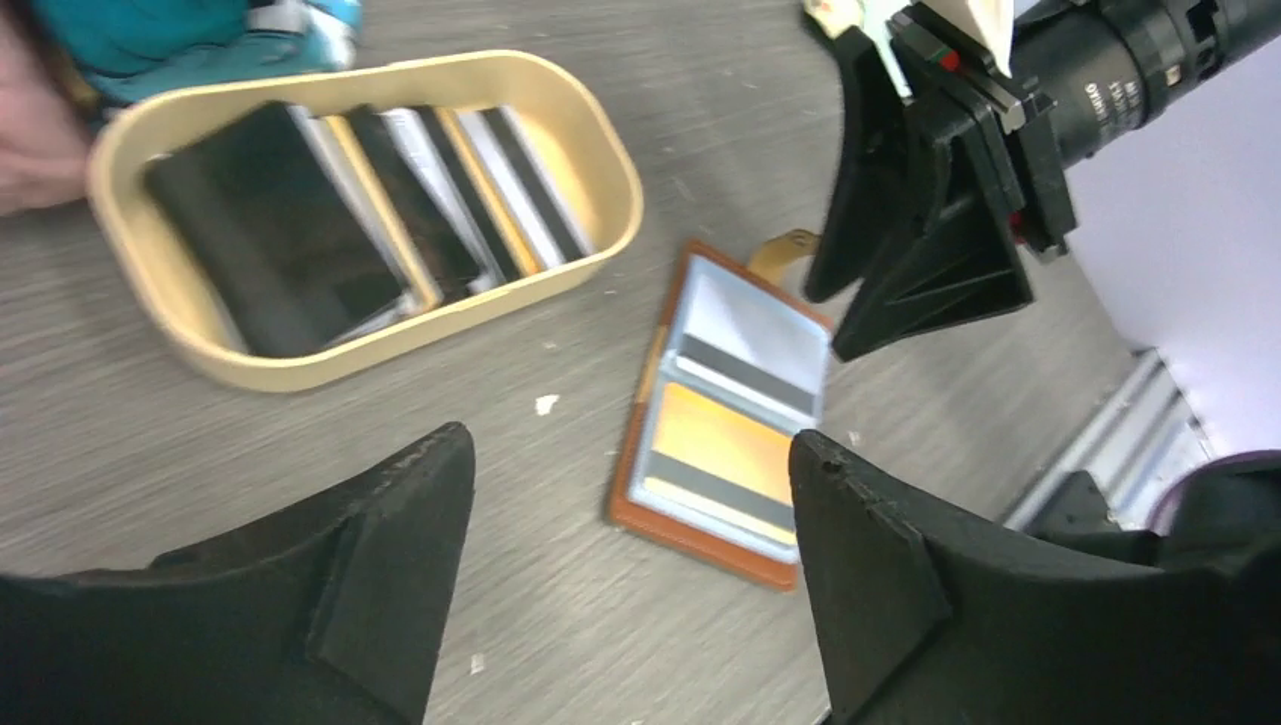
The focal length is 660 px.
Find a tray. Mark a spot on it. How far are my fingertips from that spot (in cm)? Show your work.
Where the fingertips would meet: at (629, 445), depth: about 14.9 cm
Tray: at (464, 82), depth: about 27.5 cm
Forward = object depth - fingertip depth = 27.5 - 14.9 = 12.6 cm
Right of the fingertips: about -7.2 cm
Down from the fingertips: about -13.8 cm
Distance = sqrt(forward^2 + right^2 + down^2) = sqrt(12.6^2 + (-7.2)^2 + (-13.8)^2) = 20.0 cm
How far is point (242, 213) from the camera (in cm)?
22.0
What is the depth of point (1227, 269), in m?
0.517
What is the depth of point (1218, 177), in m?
0.496
